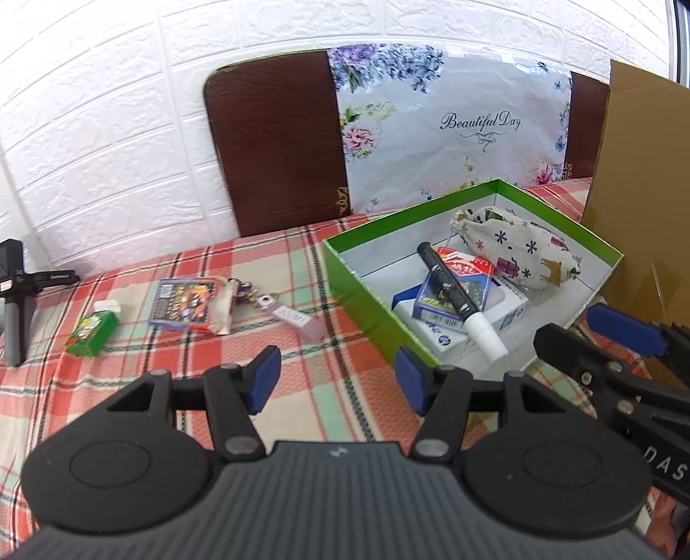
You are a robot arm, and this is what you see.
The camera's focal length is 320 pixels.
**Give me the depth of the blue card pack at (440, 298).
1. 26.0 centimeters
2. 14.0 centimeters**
1

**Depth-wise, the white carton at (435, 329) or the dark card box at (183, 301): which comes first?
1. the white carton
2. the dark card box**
1

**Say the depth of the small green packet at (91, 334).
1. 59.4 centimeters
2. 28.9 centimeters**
2

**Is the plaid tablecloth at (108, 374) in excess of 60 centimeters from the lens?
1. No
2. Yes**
1

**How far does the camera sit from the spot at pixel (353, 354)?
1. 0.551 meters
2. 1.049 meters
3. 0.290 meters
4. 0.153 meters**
3

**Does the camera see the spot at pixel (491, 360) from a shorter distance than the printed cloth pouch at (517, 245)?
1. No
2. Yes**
2

